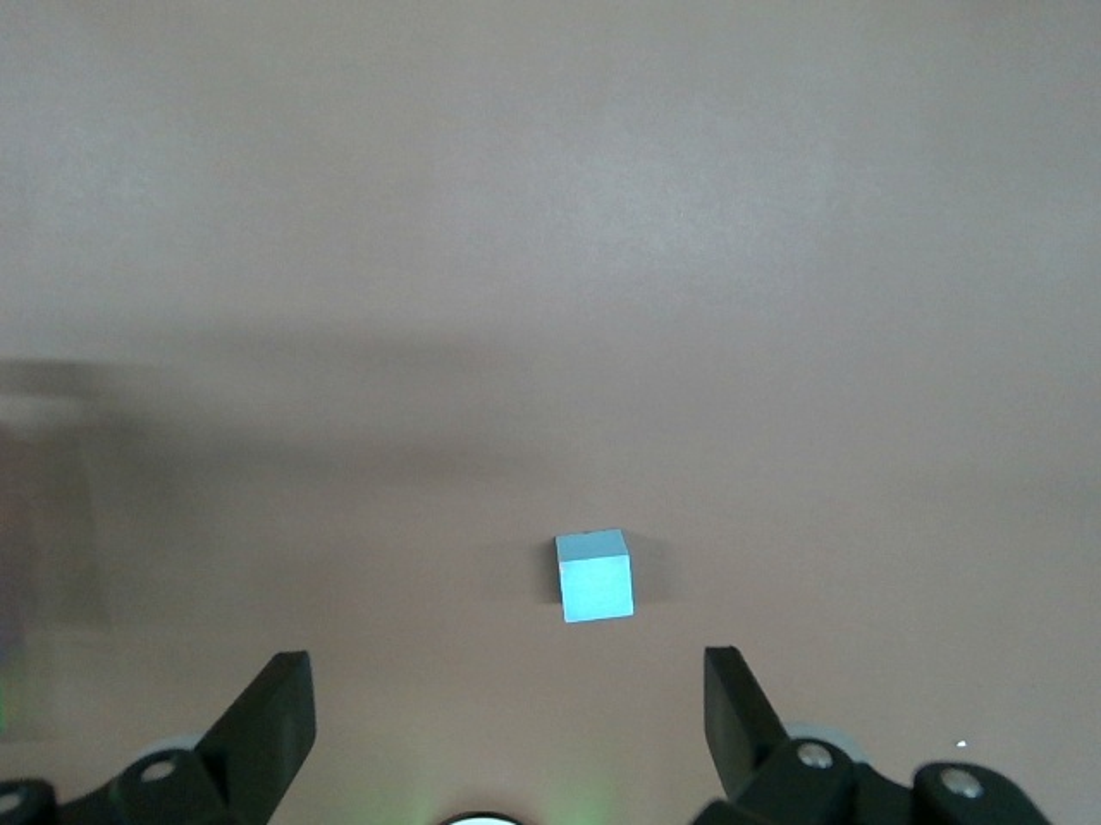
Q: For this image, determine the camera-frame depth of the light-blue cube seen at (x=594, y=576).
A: About 58.5 centimeters
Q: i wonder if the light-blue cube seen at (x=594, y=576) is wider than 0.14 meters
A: No
